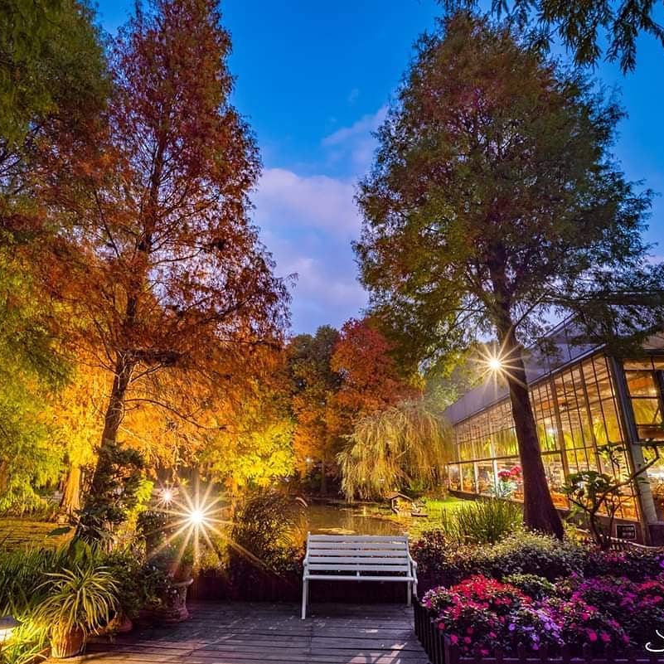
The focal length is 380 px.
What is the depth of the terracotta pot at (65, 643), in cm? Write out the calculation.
Edges: (50, 643), (85, 643)
Actual size ≈ 34.2 cm
Apparent size = 85 - 50 = 35 px
Distance = focal length × actual size / apparent size = 380 × 34.2 / 35 = 371.3 cm
